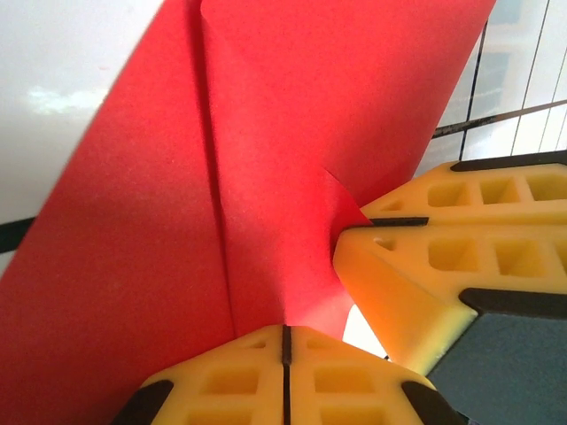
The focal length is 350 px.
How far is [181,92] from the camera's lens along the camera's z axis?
2.23 inches

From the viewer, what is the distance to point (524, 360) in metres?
0.068

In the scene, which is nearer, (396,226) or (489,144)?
(396,226)

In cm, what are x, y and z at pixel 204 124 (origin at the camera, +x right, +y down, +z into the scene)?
(-1.4, -1.6, 6.1)

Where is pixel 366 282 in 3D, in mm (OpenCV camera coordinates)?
(21, 17, 89)

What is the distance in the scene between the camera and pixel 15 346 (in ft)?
0.162

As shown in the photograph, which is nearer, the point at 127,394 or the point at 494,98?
the point at 127,394

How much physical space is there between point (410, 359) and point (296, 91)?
66 millimetres

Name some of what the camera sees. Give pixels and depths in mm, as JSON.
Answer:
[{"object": "paper", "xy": [266, 133], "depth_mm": 71}]

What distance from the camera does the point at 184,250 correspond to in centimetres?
6.5

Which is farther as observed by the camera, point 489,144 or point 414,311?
point 489,144

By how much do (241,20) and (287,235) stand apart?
4.6 centimetres

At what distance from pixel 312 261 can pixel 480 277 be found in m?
0.040

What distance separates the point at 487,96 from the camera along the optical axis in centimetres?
16.8

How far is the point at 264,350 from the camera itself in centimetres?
7.6

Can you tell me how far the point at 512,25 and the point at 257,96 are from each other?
0.544 ft

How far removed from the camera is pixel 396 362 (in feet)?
0.280

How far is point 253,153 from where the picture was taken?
0.070 meters
